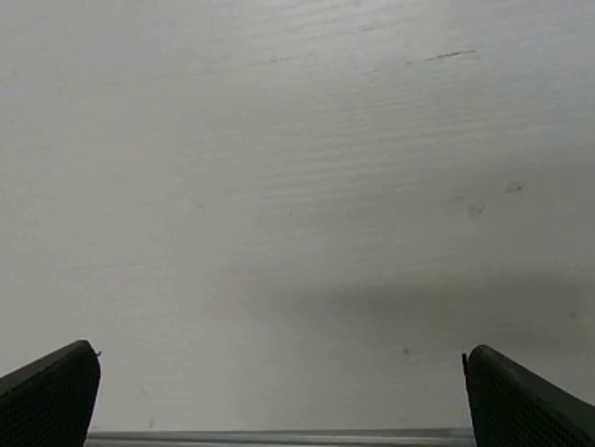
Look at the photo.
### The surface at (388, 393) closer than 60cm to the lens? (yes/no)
yes

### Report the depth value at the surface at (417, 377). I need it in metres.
0.262m or so.

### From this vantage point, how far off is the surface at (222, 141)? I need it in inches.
It's about 9.7in away.

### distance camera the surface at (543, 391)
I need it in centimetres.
Approximately 10.6cm.

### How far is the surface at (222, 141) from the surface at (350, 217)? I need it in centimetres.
roughly 5.8cm

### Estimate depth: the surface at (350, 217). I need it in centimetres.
Depth: 24.4cm.

